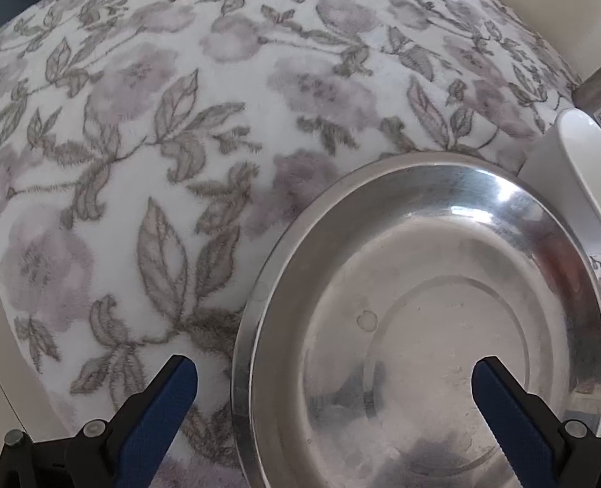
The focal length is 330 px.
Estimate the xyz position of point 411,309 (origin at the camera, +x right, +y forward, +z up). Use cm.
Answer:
(5.7, 16.1, -3.4)

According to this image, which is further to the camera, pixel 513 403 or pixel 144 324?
pixel 144 324

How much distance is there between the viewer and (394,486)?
12.8 centimetres

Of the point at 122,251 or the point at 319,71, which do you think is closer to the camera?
the point at 122,251

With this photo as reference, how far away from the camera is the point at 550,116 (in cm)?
25.3

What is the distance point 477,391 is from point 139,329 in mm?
144

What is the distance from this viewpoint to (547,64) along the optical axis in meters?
0.30

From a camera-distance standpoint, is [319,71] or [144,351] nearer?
[144,351]

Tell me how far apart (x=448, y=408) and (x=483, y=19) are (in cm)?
44.1

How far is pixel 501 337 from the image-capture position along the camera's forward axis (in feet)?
0.54

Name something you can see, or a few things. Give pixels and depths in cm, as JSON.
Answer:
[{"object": "round steel plate", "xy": [419, 358], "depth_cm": 15.3}]

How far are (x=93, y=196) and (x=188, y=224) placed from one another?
0.06 m

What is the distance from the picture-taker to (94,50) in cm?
18.8

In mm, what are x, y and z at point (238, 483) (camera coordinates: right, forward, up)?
(-32, 120, -109)

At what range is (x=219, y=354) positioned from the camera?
0.14 m

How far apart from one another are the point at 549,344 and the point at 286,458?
7.27 inches

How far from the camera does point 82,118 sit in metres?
0.17

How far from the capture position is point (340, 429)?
0.14m
